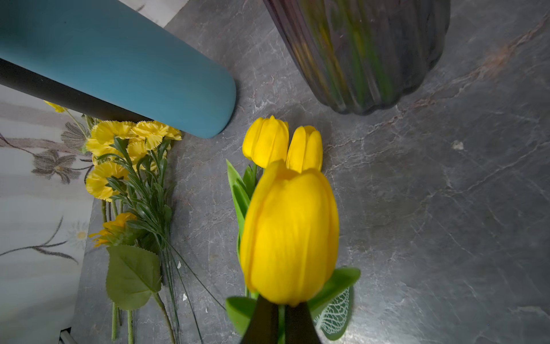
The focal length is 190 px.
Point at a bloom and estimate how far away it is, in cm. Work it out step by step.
Location: (304, 158)
Edges: (288, 149), (322, 149)
Size in pixels = 322 - 288 = 34 px
True size ≈ 2.9 cm
Distance from the camera = focal length · true size / size in pixels = 190 · 2.9 / 34 = 16.2 cm
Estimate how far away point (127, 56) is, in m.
0.166
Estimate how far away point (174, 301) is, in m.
0.285
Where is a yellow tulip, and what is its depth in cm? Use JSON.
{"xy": [266, 139], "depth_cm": 18.0}
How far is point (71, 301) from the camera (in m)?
0.574
